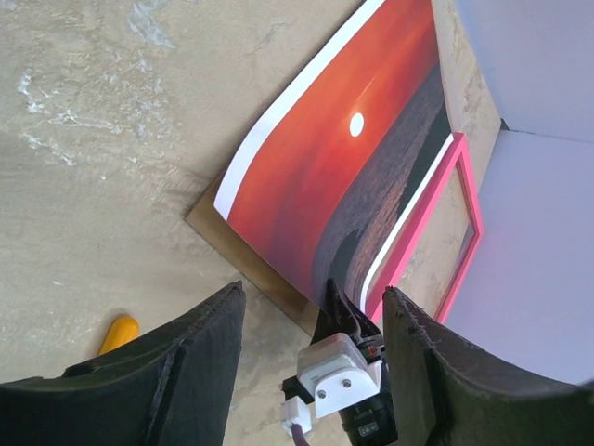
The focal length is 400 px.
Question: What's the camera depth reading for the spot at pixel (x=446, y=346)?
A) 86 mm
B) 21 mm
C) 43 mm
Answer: A)

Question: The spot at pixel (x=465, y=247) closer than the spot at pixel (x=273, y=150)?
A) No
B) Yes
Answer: A)

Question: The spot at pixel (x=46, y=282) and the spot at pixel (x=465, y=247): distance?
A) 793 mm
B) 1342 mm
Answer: A)

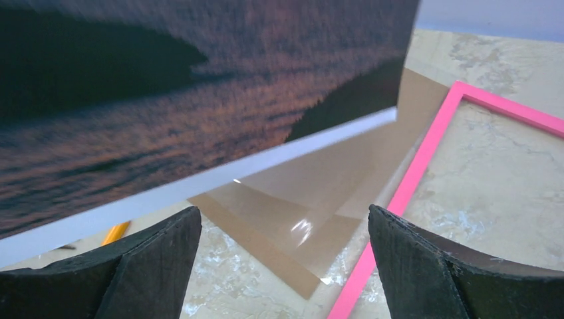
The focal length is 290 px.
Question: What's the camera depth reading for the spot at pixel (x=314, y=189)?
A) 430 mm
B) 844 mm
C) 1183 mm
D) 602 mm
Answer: A)

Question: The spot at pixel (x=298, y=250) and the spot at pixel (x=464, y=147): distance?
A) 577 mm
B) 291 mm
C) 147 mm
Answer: B)

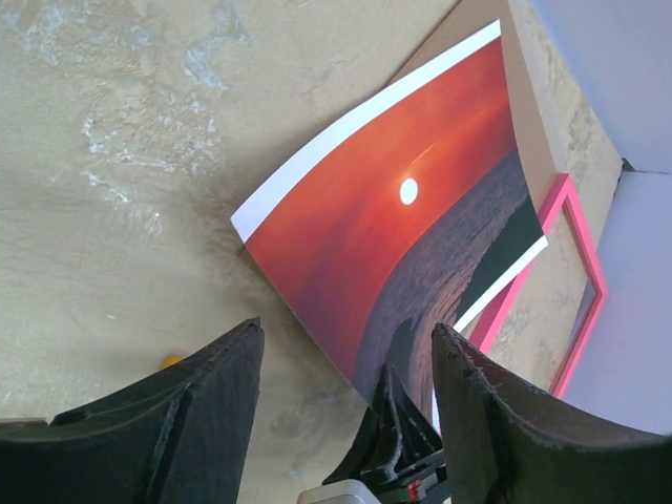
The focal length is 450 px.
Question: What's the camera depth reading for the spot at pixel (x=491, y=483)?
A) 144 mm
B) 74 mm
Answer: B)

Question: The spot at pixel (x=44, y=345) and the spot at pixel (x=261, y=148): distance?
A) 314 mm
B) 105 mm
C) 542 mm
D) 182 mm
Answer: D)

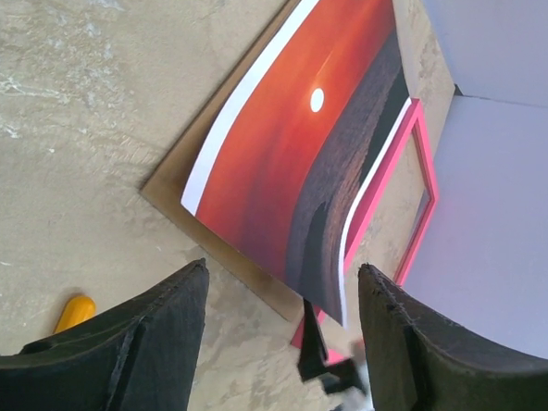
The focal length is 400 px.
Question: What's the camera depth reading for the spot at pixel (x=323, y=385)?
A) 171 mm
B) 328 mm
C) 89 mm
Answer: B)

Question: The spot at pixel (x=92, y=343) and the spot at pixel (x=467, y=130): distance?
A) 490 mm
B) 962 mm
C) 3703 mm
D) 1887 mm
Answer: B)

